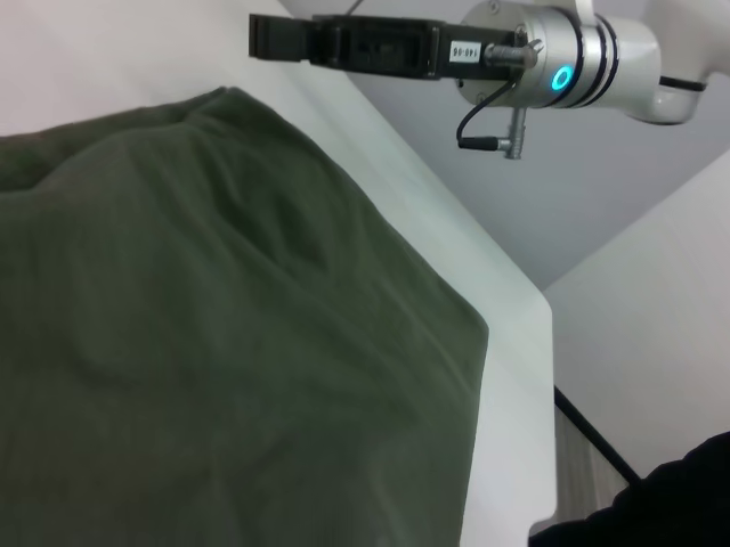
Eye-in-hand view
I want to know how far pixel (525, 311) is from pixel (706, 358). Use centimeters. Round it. Straight line: 81 centimeters.
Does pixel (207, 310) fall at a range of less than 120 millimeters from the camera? no
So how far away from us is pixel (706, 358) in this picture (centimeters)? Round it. Its depth is about 130 centimeters.
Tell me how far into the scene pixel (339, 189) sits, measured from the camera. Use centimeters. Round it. Roughly 43 centimeters.
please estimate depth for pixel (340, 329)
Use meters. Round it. Maybe 0.35 meters.
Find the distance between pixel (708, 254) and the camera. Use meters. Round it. 1.15 meters or so.
